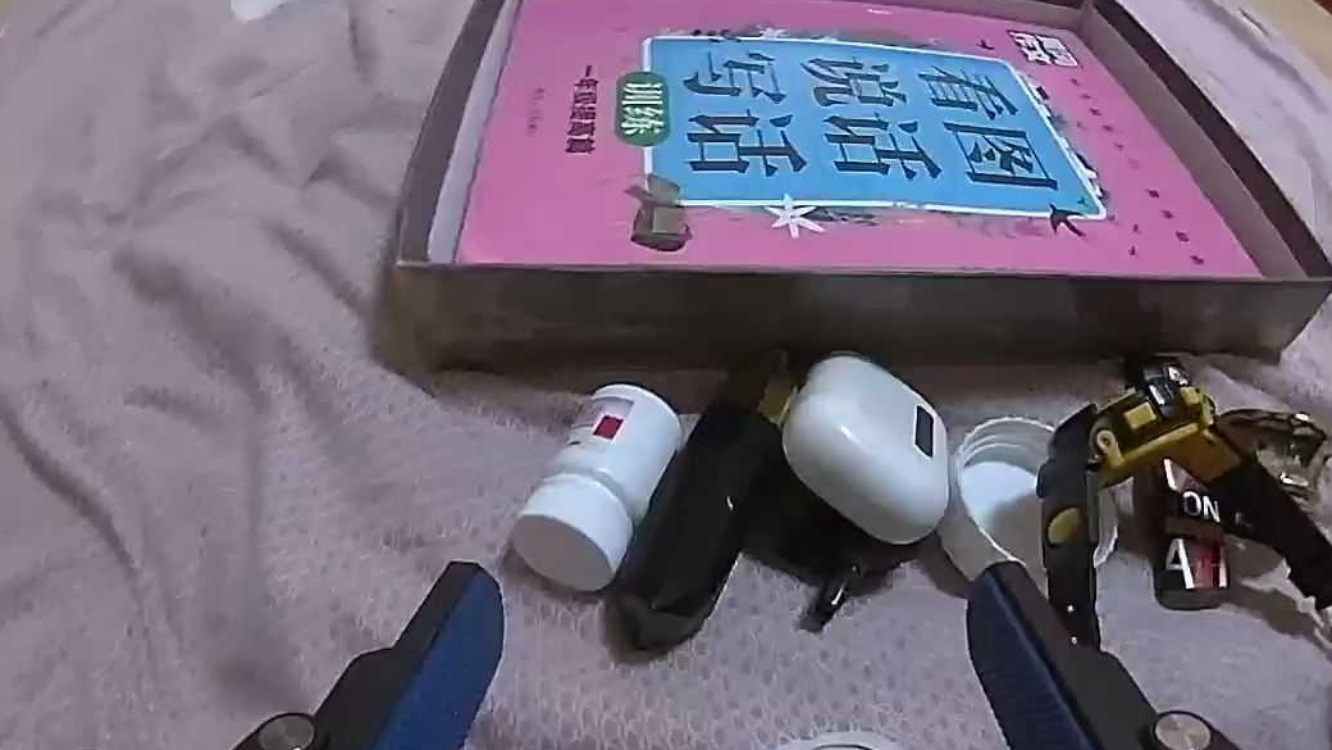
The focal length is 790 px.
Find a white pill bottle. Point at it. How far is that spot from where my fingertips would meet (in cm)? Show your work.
Where the fingertips would meet: at (739, 573), depth ~ 13.1 cm
White pill bottle: at (597, 485), depth ~ 17.1 cm
Ahead = object depth - fingertip depth = 17.1 - 13.1 = 4.0 cm
Right of the fingertips ~ -3.2 cm
Down from the fingertips ~ -0.9 cm
Straight-line distance = sqrt(ahead**2 + right**2 + down**2) = sqrt(4.0**2 + (-3.2)**2 + (-0.9)**2) = 5.2 cm
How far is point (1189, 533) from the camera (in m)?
0.194
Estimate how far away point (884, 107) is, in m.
0.295
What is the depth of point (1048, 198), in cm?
27.3
